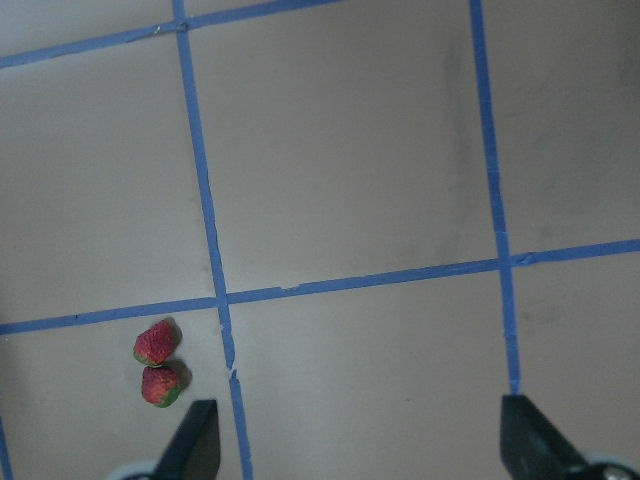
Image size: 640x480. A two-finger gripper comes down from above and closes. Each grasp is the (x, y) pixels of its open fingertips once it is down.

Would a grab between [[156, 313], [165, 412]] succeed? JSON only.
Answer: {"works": true}

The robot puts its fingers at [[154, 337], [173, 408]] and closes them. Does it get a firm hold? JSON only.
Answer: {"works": false, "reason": "finger_hits_object"}

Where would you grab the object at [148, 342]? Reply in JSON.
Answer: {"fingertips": [[135, 366], [187, 360]]}

